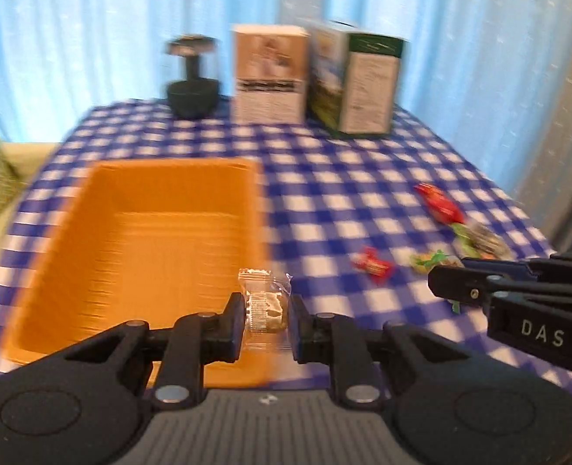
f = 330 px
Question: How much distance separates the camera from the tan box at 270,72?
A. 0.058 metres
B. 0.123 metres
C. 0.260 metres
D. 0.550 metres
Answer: D.

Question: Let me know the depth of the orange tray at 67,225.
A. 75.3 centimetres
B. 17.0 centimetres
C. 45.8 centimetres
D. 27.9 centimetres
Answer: D.

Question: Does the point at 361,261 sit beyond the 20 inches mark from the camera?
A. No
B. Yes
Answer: A.

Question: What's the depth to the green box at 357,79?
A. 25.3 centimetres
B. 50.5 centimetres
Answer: B.

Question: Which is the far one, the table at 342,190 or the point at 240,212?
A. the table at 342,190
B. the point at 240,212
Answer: A.

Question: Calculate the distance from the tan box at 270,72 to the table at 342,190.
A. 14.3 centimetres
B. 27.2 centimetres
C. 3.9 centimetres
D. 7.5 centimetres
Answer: B.

